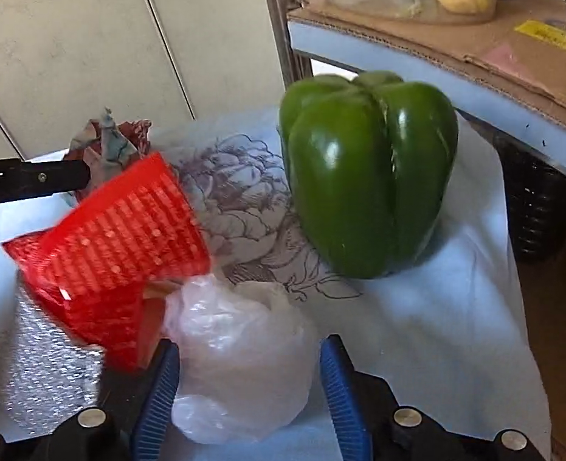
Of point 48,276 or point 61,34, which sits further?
point 61,34

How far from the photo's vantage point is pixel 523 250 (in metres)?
0.53

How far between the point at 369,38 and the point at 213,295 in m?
0.27

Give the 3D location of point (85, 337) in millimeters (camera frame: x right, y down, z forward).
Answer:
(-68, 36, 112)

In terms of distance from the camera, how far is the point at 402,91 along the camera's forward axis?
127mm

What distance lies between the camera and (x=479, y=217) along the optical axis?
18.2 cm

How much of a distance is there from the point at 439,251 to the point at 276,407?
106 mm

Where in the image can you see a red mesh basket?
(120,263)

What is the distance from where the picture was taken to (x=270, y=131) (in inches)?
9.17

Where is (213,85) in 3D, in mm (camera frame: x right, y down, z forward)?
(-166, -358, 863)

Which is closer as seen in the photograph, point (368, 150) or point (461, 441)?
point (461, 441)

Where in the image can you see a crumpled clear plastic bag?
(242, 360)

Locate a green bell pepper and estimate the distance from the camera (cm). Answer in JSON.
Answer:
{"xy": [369, 178], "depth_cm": 12.7}

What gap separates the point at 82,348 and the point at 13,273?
168 millimetres

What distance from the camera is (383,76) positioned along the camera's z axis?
0.15m

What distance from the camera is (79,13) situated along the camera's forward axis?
1.844 feet

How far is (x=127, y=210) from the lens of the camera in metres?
0.12

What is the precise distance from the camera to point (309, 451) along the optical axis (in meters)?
0.13

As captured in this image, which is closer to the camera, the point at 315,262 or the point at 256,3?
the point at 315,262

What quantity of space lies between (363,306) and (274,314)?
60 millimetres
